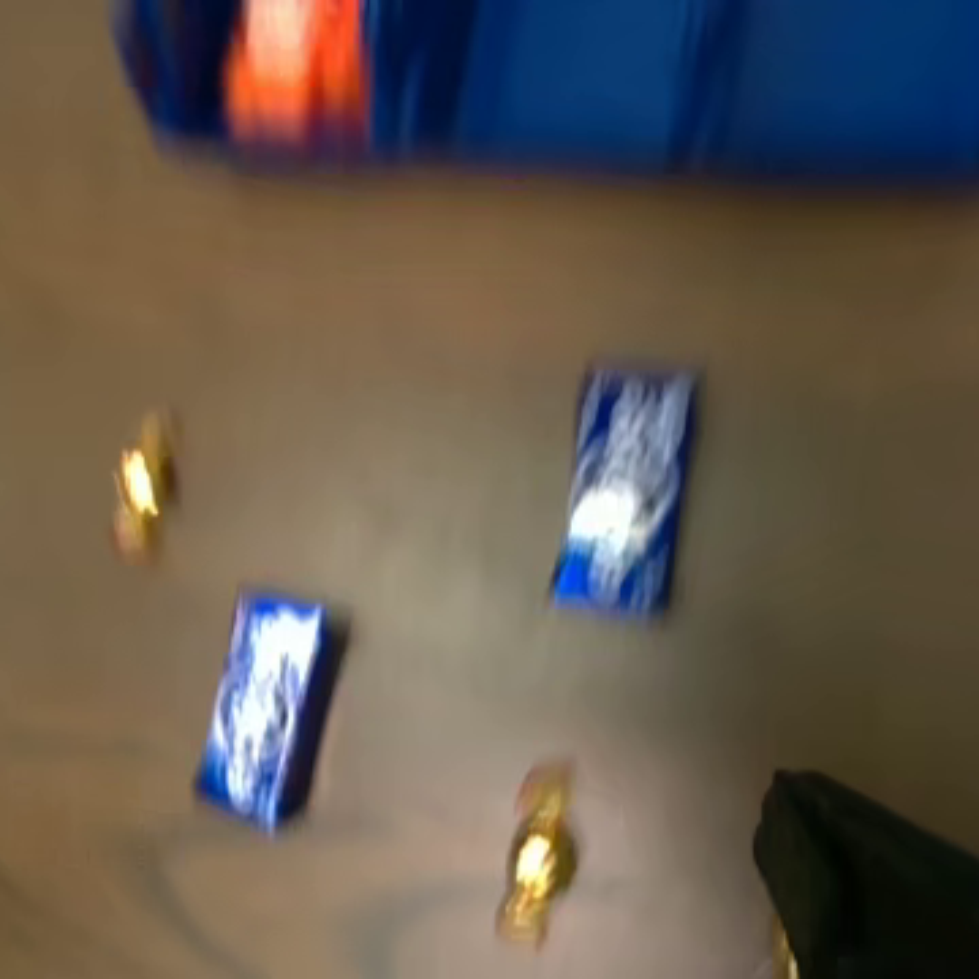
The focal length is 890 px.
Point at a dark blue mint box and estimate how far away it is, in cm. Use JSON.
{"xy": [640, 403], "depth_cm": 34.4}
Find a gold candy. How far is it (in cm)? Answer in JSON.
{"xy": [542, 847], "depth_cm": 32.8}
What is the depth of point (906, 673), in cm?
30.1
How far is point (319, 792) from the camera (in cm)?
36.5
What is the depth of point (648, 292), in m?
0.370
